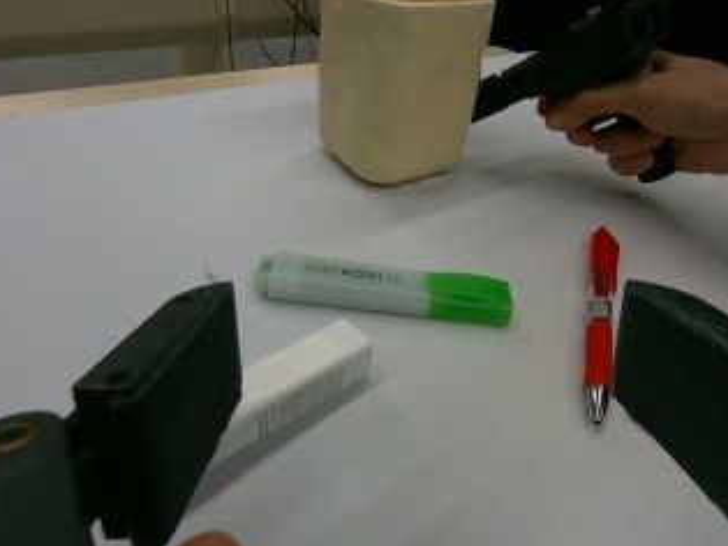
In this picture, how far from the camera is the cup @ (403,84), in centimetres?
27.7 centimetres
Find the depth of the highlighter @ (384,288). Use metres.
0.234 metres
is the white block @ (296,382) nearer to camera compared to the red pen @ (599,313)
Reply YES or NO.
YES
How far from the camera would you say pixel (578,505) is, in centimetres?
17.2 centimetres
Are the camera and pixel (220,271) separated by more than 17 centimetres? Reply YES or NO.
YES
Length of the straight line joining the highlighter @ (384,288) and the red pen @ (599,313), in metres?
0.105 metres
